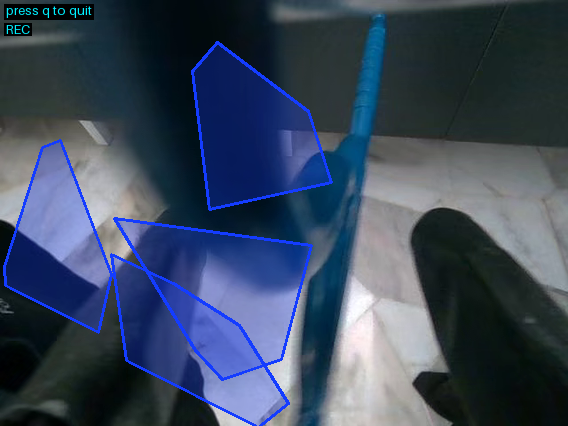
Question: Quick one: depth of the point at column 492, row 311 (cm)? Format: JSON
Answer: {"answer_cm": 6.4}

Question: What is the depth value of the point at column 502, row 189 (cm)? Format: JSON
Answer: {"answer_cm": 87.7}

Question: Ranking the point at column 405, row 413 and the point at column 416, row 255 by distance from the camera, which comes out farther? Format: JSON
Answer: {"answer": "point at column 405, row 413"}

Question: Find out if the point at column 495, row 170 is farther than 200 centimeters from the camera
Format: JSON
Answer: {"answer": false}

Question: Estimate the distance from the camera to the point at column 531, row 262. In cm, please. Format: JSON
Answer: {"answer_cm": 79.2}

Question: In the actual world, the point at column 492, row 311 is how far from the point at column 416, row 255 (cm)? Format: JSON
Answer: {"answer_cm": 3.3}

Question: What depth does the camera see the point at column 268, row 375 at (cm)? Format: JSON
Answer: {"answer_cm": 71.8}

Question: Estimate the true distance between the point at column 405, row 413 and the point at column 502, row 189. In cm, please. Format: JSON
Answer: {"answer_cm": 57.2}

